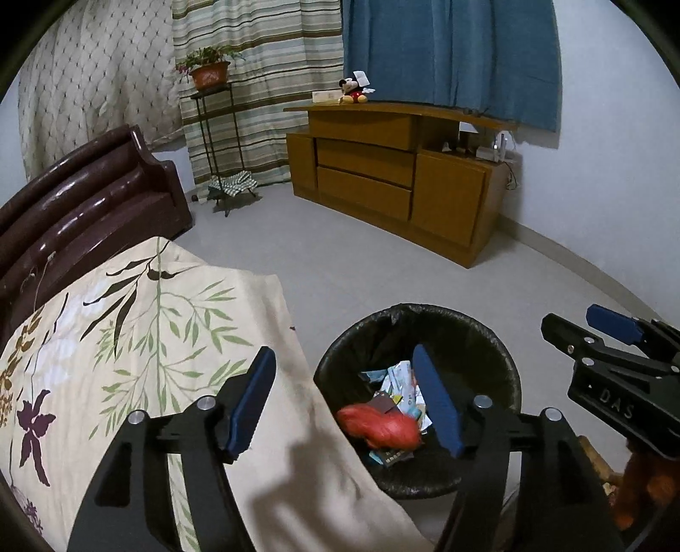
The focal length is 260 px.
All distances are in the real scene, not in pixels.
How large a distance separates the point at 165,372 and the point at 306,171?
1.66 metres

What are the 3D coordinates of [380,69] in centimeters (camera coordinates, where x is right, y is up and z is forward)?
(24.0, 141.1, 126.1)

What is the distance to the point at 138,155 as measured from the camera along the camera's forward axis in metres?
1.38

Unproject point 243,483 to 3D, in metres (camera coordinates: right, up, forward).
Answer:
(-0.057, -0.113, 0.109)

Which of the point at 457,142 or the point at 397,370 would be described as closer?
the point at 397,370

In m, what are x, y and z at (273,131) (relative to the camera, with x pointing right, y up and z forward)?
(-0.566, 1.232, 1.771)

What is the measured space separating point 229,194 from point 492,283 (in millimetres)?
1769

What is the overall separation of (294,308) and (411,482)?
2.908ft

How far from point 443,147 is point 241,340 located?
118.7 cm

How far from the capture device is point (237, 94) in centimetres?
150.3

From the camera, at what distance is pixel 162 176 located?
1340 millimetres

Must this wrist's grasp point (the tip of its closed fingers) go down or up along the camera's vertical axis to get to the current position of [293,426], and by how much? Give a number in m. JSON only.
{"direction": "down", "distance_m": 0.051}

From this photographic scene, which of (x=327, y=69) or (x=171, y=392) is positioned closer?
(x=171, y=392)

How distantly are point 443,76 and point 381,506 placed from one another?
67.88 inches

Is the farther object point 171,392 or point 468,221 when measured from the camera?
point 468,221

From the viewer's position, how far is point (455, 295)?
103.7 centimetres

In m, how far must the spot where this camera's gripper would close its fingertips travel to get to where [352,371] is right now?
0.23

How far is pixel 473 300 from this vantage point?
1.00 meters

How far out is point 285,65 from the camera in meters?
1.41

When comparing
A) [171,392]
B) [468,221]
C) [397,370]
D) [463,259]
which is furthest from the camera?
[463,259]

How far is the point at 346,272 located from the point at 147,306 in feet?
3.25

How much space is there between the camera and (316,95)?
124.5cm

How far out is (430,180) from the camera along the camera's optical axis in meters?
1.03

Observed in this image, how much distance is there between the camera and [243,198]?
1.97 meters

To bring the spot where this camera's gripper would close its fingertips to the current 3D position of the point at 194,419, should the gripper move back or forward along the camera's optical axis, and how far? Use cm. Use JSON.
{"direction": "back", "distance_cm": 6.7}

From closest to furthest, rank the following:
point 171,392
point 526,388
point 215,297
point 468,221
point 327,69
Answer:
point 171,392, point 215,297, point 526,388, point 468,221, point 327,69

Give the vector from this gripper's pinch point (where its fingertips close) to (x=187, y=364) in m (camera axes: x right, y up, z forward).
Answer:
(-0.122, -0.027, 0.041)
